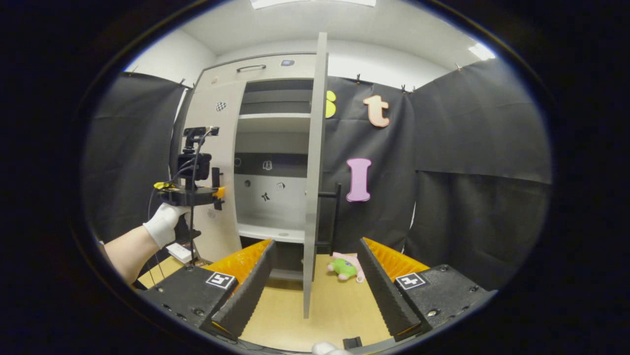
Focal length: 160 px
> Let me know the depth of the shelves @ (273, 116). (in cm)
43
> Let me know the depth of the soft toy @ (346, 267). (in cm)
68
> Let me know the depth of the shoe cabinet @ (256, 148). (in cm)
76
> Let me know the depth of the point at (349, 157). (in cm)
100
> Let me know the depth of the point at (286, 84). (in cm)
47
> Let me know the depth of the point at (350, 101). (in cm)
98
